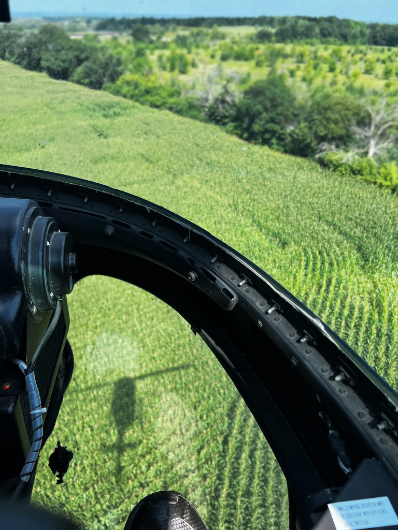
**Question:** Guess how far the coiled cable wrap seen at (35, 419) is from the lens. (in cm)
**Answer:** 121.8

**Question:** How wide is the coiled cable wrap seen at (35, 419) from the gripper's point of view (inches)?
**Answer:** 0.8

